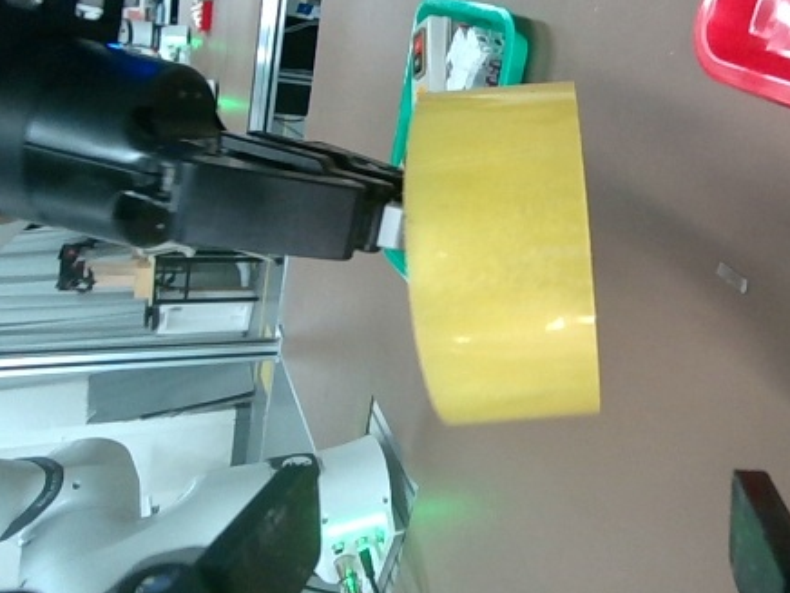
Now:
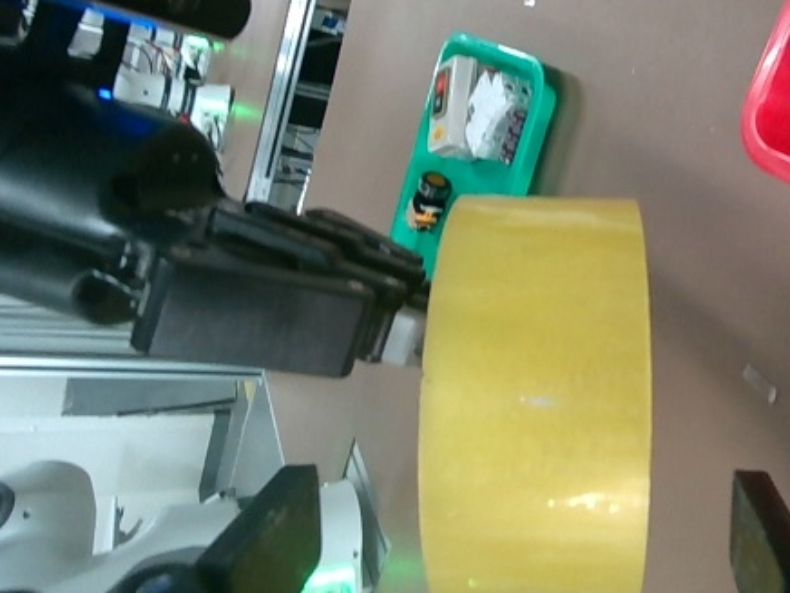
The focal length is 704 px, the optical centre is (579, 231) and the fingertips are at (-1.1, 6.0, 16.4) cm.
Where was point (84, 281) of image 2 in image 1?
[119, 201]
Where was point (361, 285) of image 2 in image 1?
[353, 181]
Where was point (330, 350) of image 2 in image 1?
[332, 237]
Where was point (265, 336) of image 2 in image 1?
[279, 227]
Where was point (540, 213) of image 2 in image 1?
[497, 97]
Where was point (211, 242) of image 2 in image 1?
[222, 154]
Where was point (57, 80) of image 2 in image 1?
[69, 37]
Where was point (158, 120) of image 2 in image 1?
[162, 63]
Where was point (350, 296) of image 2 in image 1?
[344, 187]
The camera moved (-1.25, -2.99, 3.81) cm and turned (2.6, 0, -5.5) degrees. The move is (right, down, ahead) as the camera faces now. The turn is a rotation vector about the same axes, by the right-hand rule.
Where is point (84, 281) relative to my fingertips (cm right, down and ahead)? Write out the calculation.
Same point in image 1: (119, 201)
Lens distortion: small
With the camera's turn undone = (119, 201) rotated by (-2.6, 0, 5.5) degrees = (124, 189)
Disparity in y = 189 - 281 = -92 px
Pixels from centre = 189 - 231 = -42 px
Depth = (focal length * move down - pixels from centre * move ahead) / disparity = (704 * (-2.99) - (-42) * 3.81) / (-92) = (-2104.96 - (-160.02)) / (-92) = -1944.94 / (-92) = 21.1 cm
Right of the camera: about -15.0 cm
Down from the camera: about 1.5 cm
From the fingertips = (right, down, depth) - fingertips = (-15.0, 1.5, 21.1) - (-1.1, 6.0, 16.4) = (-13.9, -4.5, 4.7) cm
Between the fingers? no
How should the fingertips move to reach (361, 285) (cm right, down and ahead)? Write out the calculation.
Same point in image 1: (353, 181)
Lens distortion: small
With the camera's turn undone = (353, 181) rotated by (-2.6, 0, 5.5) degrees = (358, 192)
Disparity in y = 192 - 285 = -93 px
Pixels from centre = 192 - 231 = -39 px
Depth = (focal length * move down - pixels from centre * move ahead) / disparity = (704 * (-2.99) - (-39) * 3.81) / (-93) = (-2104.96 - (-148.59)) / (-93) = -1956.37 / (-93) = 21.0 cm
Right of the camera = (x - centre x) * depth / focal length = (361 - 579) * 21.0 / 704 = -6.5 cm
Down from the camera = (y - centre y) * depth / focal length = (285 - 231) * 21.0 / 704 = 1.6 cm
From the fingertips = (right, down, depth) - fingertips = (-6.5, 1.6, 21.0) - (-1.1, 6.0, 16.4) = (-5.4, -4.4, 4.6) cm
Between the fingers? no
